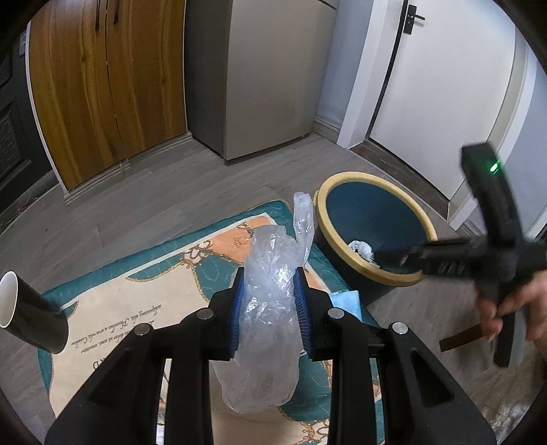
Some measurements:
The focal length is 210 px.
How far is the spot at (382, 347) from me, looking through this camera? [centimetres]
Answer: 6.1
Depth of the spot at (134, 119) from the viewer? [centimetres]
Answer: 60.2
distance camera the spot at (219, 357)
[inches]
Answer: 2.5
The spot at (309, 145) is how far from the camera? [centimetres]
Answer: 103.3
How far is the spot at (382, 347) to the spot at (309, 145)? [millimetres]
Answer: 1086
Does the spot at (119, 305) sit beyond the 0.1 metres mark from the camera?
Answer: Yes.
